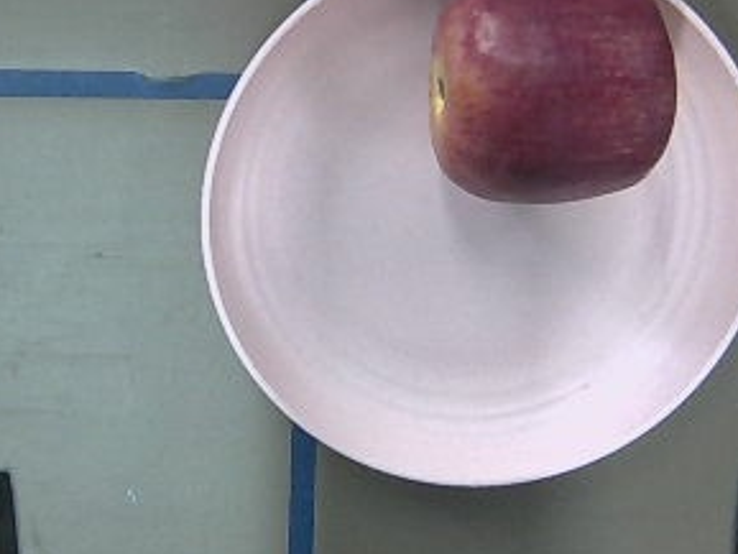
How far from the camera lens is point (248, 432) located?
0.461m

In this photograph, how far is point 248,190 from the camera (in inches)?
16.40

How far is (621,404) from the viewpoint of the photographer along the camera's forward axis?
1.470 ft

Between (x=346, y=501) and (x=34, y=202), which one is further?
(x=346, y=501)

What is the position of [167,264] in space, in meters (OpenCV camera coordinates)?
(-0.075, -0.005, 0.440)

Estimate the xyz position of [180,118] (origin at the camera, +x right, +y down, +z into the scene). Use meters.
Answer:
(-0.068, -0.057, 0.425)

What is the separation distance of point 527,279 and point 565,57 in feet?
0.377

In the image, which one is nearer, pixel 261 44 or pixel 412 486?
pixel 261 44

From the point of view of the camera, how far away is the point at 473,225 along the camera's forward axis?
0.436 metres

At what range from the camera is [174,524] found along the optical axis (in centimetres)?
47.1

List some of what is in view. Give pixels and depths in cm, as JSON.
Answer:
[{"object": "plate", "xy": [420, 351], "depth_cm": 44.7}]

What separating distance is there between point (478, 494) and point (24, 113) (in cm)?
22.6

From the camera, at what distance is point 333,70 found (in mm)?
411

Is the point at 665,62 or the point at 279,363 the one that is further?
the point at 279,363

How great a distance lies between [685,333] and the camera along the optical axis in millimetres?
442

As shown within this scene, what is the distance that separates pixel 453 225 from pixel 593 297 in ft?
0.194

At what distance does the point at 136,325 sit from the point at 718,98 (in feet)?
0.732

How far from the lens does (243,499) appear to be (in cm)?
46.9
